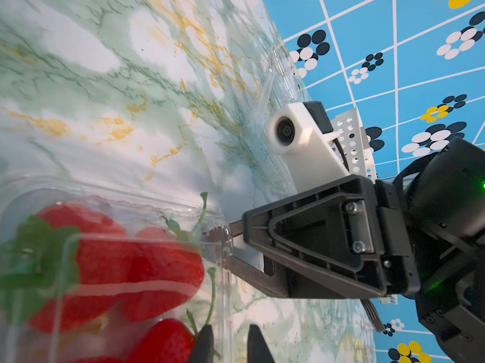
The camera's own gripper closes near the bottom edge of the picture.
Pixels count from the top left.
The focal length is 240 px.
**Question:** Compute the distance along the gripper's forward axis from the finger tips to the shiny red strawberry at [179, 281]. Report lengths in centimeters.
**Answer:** 3.5

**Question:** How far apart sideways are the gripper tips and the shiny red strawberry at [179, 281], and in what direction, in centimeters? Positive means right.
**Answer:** -2.5

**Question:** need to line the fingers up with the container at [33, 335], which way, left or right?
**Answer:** left

